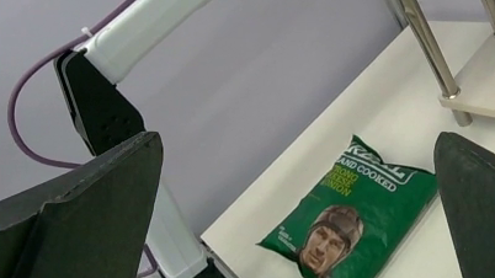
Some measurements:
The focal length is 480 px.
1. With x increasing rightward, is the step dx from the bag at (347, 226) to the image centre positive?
No
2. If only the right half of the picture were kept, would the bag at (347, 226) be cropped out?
No
